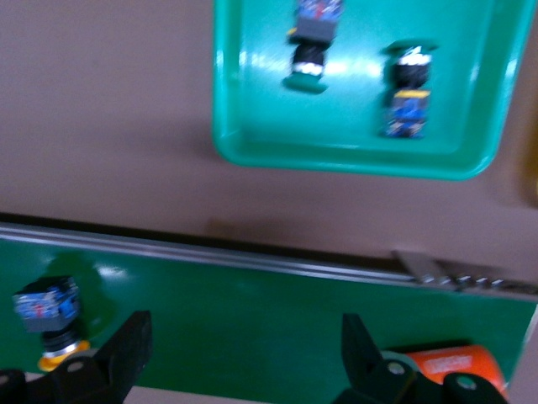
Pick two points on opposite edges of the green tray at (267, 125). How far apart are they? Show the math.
Real span ≈ 25.1 cm
Opposite edges: (214, 90), (512, 90)
Span in the image = 512 - 214 = 298 px
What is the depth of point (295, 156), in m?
0.302
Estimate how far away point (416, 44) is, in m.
0.284
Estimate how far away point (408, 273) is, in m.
0.300
